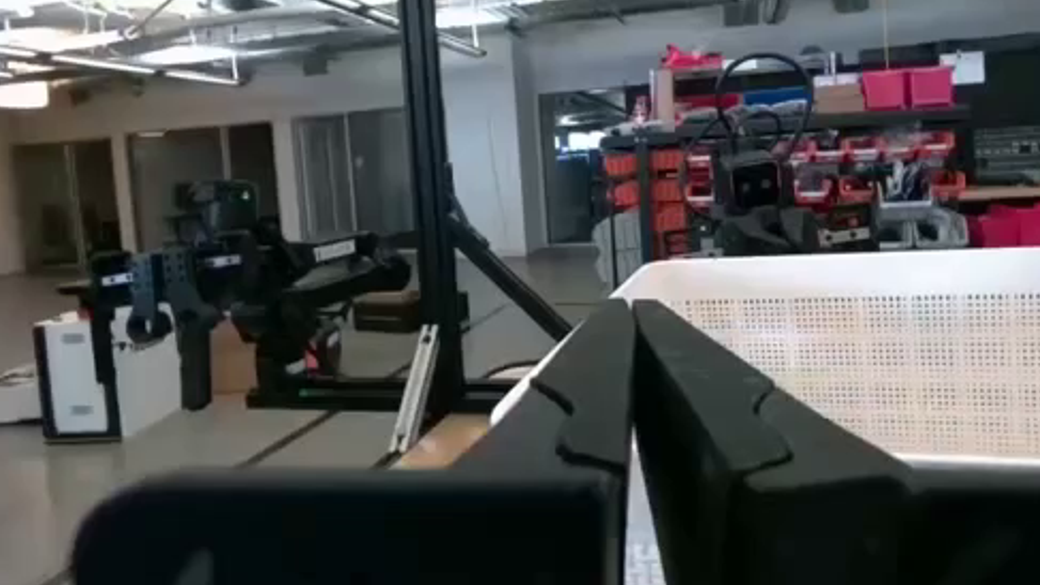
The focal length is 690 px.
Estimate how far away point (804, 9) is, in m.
4.76
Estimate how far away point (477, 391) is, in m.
0.85
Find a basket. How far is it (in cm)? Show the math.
Pixel: (1021, 353)
Opposite edges: (926, 253), (926, 453)
Apparent size = 453 - 253 = 200 px
Real size ≈ 11.6 cm
Distance from the camera = focal length * real size / apparent size = 690 * 11.6 / 200 = 40.0 cm
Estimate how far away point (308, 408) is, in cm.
88.6
